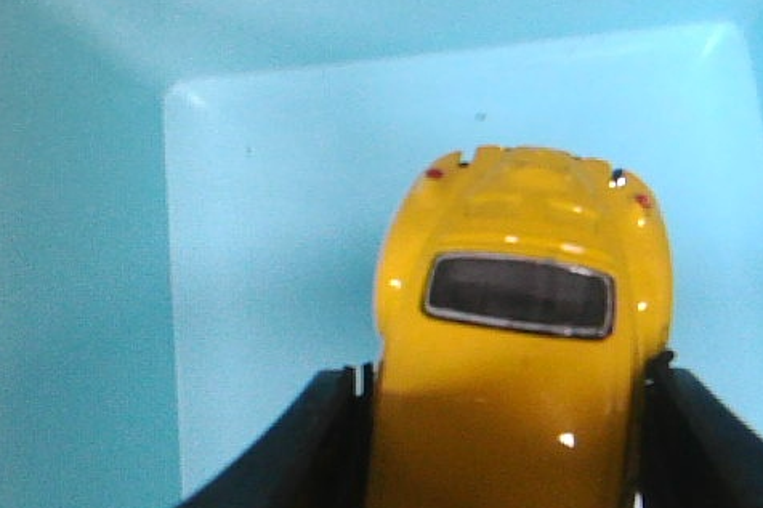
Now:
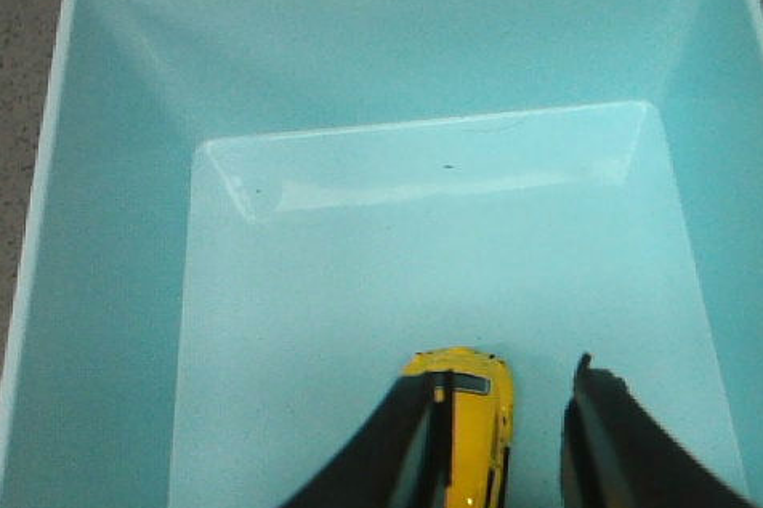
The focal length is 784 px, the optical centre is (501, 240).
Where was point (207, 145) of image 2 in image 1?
[181, 87]
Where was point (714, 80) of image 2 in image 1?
out of view
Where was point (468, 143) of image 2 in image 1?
[503, 83]
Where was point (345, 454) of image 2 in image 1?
on the gripper
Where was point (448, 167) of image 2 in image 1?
[478, 116]
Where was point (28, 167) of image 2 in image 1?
out of view
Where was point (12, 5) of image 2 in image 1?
out of view
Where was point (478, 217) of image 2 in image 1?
hidden
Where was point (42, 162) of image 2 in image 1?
out of view
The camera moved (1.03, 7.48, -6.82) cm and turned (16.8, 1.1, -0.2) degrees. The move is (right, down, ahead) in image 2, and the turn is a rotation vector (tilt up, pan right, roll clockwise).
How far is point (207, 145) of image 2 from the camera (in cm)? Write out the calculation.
Same point in image 1: (181, 87)
Lens distortion: small
Without the rotation = (181, 87) rotated by (-16.8, -1.1, 0.2) degrees = (168, 318)
Shift in y = 318 - 145 = 173 px
Pixels from centre = 318 - 240 = 78 px
Depth = (focal length · move down - pixels from centre · move ahead) / shift = (784 · 7.48 - 78 · (-6.82)) / 173 = (5864.32 - (-531.96)) / 173 = 6396.28 / 173 = 37.0 cm
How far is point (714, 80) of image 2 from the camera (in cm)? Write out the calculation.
Same point in image 1: out of view, so can't triangulate
Depth ≈ 31.3 cm
